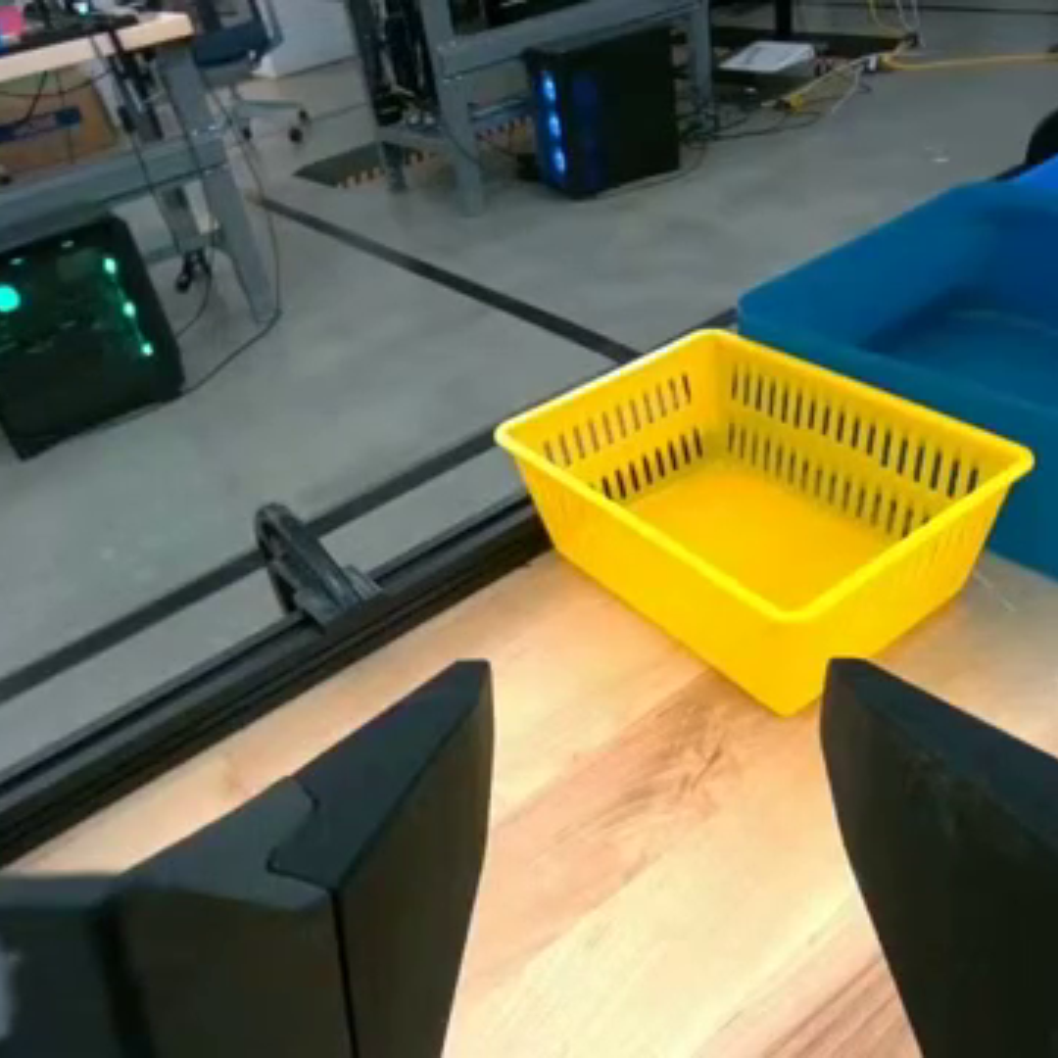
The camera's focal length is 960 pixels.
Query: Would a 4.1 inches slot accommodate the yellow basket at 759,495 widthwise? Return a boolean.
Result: false
